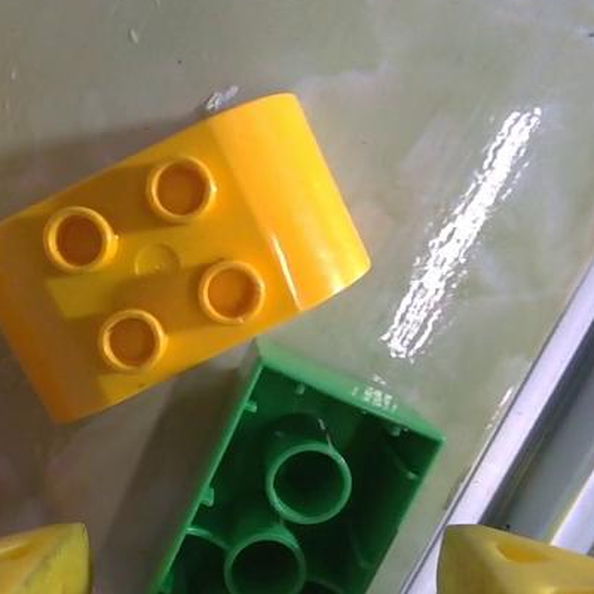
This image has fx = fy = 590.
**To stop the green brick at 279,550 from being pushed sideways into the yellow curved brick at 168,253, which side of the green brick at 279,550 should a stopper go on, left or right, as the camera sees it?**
Left

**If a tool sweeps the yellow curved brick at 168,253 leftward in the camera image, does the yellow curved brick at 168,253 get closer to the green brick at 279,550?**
No

